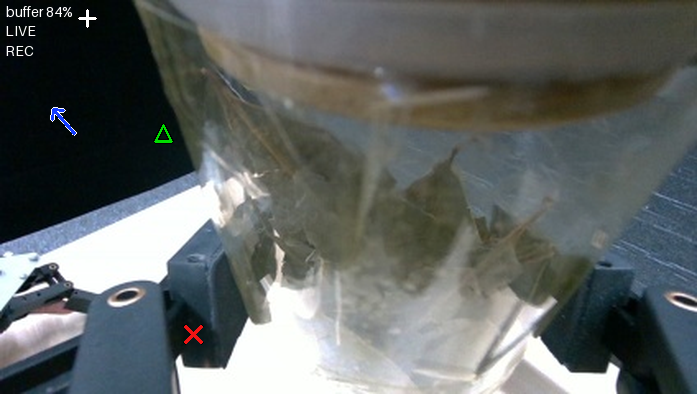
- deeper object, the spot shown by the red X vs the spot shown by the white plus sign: The spot shown by the white plus sign.
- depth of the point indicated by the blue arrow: 0.909 meters.
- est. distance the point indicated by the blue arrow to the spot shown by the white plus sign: 0.246 meters.
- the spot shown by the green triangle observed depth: 1.115 meters.
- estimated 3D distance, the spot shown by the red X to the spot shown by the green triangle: 1.199 meters.
